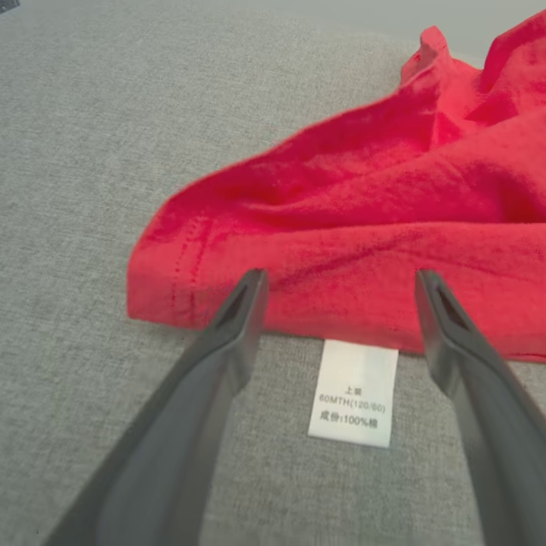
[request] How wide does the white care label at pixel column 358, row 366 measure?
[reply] about 2.6 cm
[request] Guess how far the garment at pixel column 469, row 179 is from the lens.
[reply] about 13.8 cm
